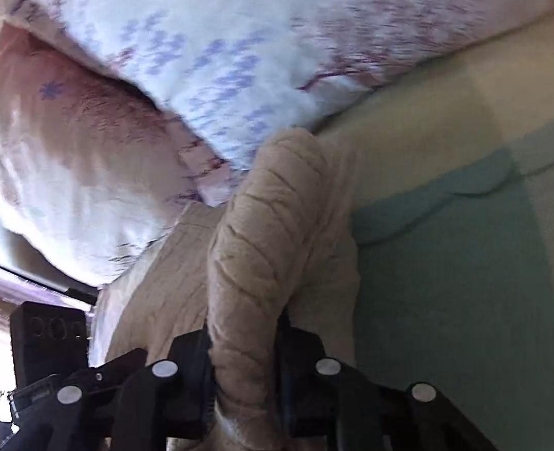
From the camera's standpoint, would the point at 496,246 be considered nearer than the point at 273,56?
Yes

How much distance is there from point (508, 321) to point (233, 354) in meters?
0.12

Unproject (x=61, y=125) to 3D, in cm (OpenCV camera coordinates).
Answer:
(-22.0, -10.6, 25.8)

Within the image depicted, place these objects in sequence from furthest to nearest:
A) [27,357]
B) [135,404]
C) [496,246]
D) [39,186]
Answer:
[39,186] → [27,357] → [496,246] → [135,404]

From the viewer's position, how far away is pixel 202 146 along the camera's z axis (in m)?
0.33

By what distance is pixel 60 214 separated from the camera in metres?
0.35

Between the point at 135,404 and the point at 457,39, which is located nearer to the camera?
the point at 135,404

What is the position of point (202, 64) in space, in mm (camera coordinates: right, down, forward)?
(-49, -112, 194)

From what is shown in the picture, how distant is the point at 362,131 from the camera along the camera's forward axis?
0.686 feet

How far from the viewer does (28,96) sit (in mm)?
235

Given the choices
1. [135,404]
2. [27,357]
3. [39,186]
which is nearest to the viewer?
[135,404]

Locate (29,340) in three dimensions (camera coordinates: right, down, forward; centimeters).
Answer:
(-21.1, 9.9, 19.5)

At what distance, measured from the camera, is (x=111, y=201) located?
1.096ft

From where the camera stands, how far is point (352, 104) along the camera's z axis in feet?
0.71

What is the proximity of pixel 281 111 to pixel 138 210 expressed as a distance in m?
0.22

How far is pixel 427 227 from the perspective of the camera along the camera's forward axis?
0.16 m

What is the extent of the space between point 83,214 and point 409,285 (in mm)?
377

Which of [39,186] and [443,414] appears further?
[39,186]

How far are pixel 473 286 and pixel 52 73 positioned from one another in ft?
1.30

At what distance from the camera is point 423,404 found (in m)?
0.07

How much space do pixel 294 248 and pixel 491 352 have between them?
9.9cm

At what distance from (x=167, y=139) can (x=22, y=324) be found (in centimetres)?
24.0

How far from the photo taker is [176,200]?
0.35 m
